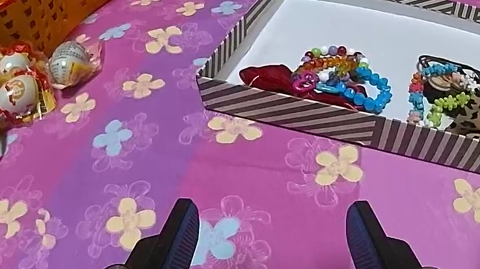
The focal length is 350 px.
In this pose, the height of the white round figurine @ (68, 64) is 4.2 cm.
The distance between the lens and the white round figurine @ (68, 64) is 31.3 cm.
